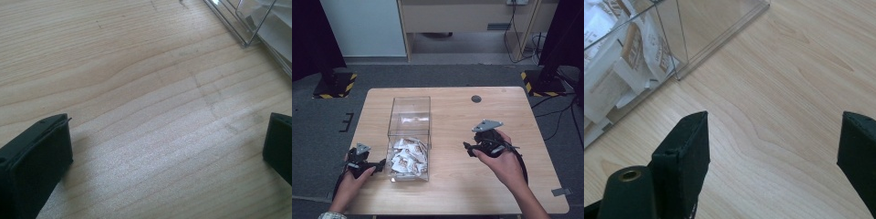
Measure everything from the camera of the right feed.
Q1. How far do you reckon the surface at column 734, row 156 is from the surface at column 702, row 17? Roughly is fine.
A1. 21 cm

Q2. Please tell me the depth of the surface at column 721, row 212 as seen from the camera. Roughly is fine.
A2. 22 cm

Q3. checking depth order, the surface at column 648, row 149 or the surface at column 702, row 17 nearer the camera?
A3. the surface at column 648, row 149

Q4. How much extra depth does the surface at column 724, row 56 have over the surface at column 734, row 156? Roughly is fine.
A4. 6 cm

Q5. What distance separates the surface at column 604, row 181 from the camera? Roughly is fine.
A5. 24 cm

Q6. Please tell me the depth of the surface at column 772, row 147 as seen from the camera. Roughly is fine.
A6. 25 cm

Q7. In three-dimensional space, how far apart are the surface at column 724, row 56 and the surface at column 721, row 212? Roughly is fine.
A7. 19 cm

